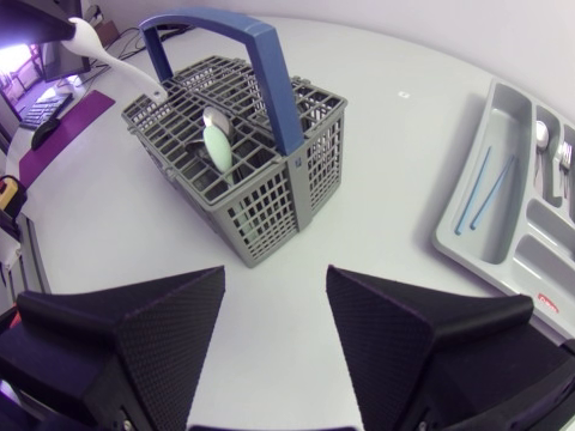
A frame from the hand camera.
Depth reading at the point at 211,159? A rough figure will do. 183 millimetres
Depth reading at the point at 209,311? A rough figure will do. 100 millimetres
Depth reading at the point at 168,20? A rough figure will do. 167 millimetres
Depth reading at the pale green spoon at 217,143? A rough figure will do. 179 millimetres
